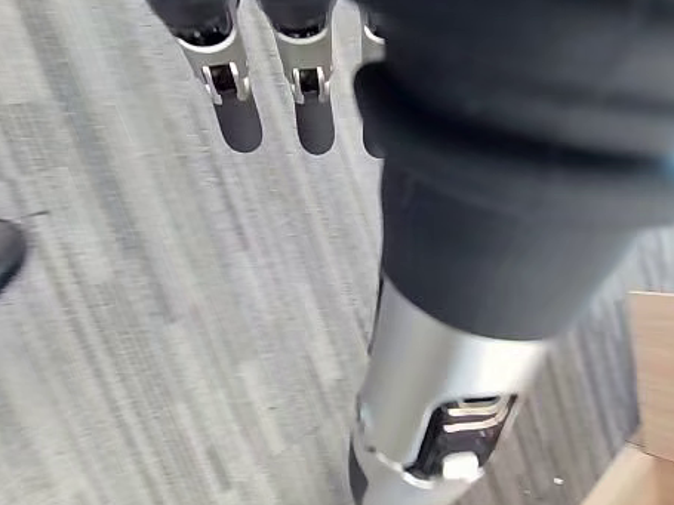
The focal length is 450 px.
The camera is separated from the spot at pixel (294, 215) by 70.1 centimetres.
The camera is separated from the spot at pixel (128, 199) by 57.5 centimetres.
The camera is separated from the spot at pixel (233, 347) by 65.4 centimetres.
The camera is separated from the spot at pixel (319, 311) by 72.8 centimetres.
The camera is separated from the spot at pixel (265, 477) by 68.3 centimetres.
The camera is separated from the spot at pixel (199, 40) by 12.5 centimetres.
